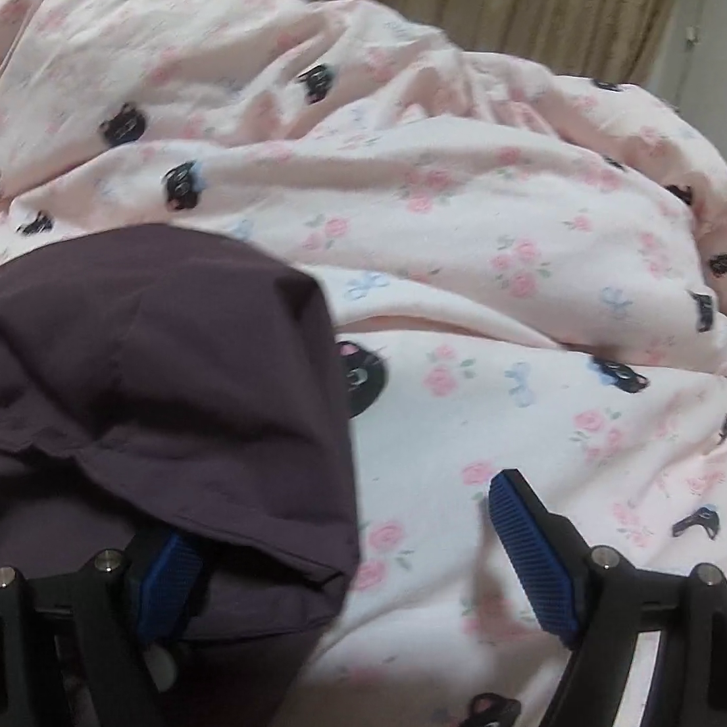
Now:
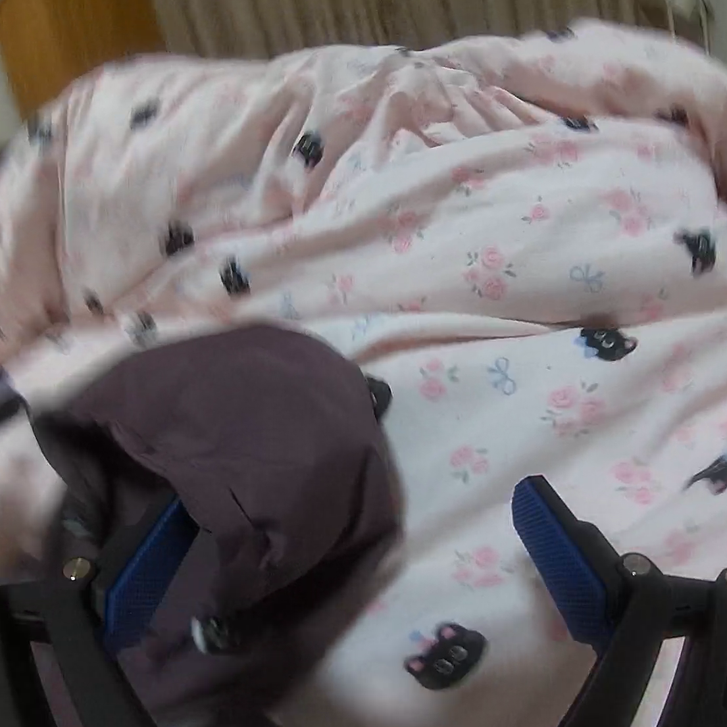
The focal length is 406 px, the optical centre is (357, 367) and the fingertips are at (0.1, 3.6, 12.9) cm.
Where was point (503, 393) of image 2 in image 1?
[519, 403]
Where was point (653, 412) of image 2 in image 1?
[647, 456]
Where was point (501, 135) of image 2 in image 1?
[550, 140]
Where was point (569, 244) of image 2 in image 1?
[604, 264]
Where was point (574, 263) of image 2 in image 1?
[606, 284]
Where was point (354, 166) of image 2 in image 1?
[354, 119]
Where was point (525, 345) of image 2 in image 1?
[541, 356]
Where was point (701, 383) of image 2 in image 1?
[683, 436]
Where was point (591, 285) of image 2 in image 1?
[617, 312]
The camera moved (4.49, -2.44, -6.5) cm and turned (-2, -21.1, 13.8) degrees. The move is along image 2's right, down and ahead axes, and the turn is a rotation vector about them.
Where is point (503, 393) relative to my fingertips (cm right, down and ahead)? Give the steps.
Same point in image 1: (519, 403)
Lens distortion: small
Without the rotation = (519, 403) rotated by (2, 21.1, -13.8) degrees = (735, 325)
Disparity in x = 735 - 503 = 232 px
Pixels from centre = 735 - 357 = 378 px
Depth = (focal length × move right - pixels from centre × move ahead) / disparity = (406 × 4.49 - 378 × (-6.5)) / 232 = (1822.94 - (-2457)) / 232 = 4279.94 / 232 = 18.4 cm
Right of the camera ≈ 7.0 cm
Down from the camera ≈ 1.2 cm
From the fingertips = (right, down, depth) - fingertips = (7.0, 1.2, 18.4) - (0.1, 3.6, 12.9) = (6.9, -2.4, 5.5) cm
Between the fingers? no
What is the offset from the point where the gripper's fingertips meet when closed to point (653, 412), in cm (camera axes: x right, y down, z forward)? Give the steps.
Same point in image 1: (647, 456)
Lens distortion: too large to triangulate
Estimated depth ≈ 15.2 cm
Right of the camera ≈ 13.9 cm
Down from the camera ≈ 2.1 cm
From the fingertips = (right, down, depth) - fingertips = (13.9, 2.1, 15.2) - (0.1, 3.6, 12.9) = (13.8, -1.5, 2.3) cm
Between the fingers? no
